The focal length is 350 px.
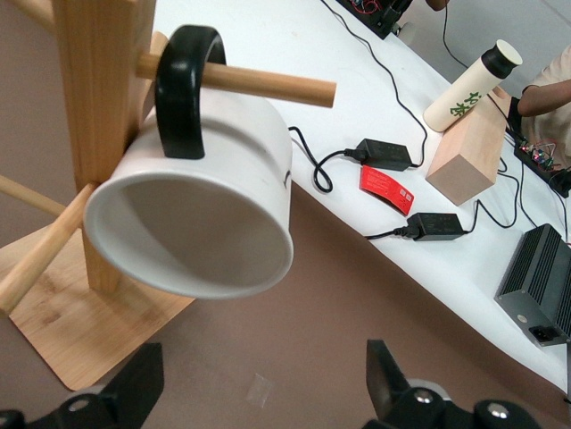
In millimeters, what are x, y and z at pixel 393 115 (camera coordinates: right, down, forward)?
(240, -233, 784)

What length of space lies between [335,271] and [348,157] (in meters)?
0.241

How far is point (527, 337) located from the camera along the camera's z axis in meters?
0.632

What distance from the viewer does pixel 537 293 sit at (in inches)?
23.88

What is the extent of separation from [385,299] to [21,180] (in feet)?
1.622

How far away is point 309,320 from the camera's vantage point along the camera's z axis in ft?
1.486

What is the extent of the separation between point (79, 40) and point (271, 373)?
0.377 m

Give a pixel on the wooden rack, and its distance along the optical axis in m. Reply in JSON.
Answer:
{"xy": [94, 99], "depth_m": 0.139}

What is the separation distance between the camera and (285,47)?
72.4cm

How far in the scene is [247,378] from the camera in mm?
388

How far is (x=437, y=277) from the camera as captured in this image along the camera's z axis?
1.982 ft

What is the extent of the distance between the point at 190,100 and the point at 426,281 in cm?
55.8

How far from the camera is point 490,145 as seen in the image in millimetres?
720

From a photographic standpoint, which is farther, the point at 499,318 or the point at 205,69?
the point at 499,318

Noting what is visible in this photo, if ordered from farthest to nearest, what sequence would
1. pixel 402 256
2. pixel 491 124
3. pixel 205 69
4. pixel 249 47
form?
pixel 491 124
pixel 249 47
pixel 402 256
pixel 205 69

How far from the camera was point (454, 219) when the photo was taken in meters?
0.655

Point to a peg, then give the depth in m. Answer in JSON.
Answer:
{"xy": [268, 85], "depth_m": 0.134}

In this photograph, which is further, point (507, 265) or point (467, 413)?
point (507, 265)

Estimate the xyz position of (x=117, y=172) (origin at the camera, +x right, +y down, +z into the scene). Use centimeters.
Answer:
(-7.0, -1.9, 14.1)
